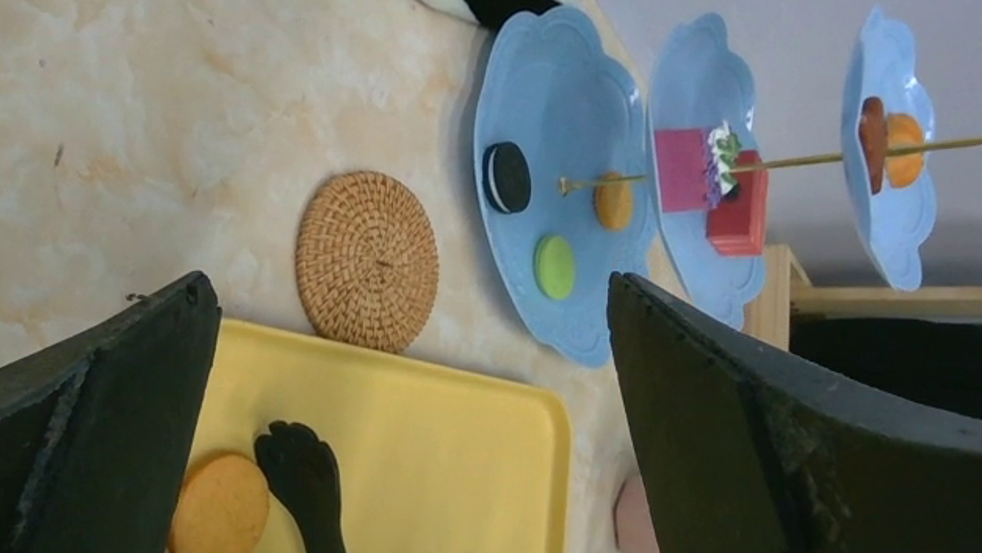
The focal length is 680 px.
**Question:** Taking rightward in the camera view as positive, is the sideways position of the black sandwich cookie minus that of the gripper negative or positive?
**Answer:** positive

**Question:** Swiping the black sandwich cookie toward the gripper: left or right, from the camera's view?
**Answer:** left

